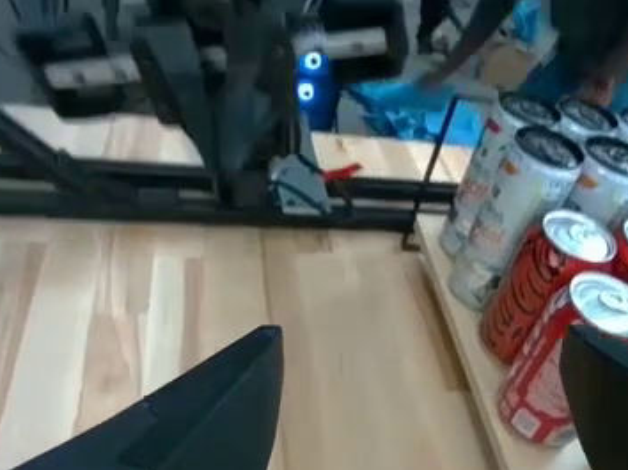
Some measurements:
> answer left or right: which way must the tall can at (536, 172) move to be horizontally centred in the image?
left
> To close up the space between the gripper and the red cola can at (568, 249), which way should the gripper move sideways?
right
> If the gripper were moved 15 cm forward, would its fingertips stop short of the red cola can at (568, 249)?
yes
